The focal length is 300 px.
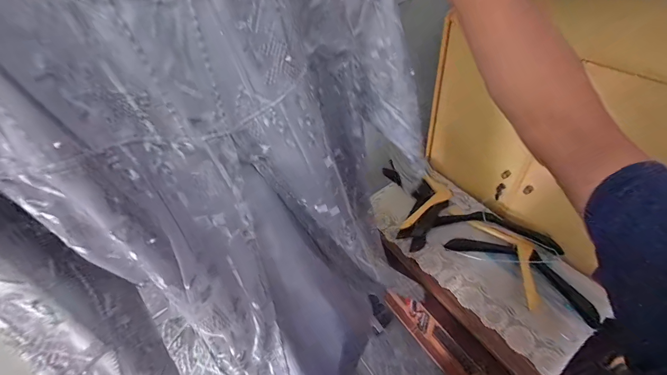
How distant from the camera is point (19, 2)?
0.19 meters

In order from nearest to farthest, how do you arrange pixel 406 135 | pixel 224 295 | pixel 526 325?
pixel 224 295
pixel 406 135
pixel 526 325

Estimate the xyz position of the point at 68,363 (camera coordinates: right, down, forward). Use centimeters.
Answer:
(-32.9, 21.9, 37.3)

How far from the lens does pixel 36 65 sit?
0.22 m

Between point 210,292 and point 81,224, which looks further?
point 210,292

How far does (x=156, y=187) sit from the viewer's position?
0.30 metres

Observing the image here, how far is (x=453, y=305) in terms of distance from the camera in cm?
88.0

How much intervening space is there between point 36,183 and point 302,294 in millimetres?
348

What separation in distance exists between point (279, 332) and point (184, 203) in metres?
0.24

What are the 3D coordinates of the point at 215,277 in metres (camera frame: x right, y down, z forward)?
(-0.141, 0.108, 0.361)

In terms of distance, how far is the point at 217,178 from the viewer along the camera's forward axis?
320 millimetres

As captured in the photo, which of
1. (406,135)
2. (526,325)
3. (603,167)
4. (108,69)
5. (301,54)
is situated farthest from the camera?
(526,325)

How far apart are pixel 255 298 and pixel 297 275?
0.08 meters

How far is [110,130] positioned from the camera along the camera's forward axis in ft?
0.87

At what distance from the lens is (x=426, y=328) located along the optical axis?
121.6 centimetres

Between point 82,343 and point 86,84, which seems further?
point 82,343

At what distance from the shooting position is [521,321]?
2.664 feet

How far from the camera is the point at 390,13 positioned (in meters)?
0.35

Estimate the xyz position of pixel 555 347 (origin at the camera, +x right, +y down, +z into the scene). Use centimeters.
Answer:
(56.4, 40.5, 76.3)

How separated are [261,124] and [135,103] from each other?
116mm

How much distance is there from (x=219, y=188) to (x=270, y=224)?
3.60 inches

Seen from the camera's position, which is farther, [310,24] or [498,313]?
[498,313]

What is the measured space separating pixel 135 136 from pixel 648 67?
0.83 meters
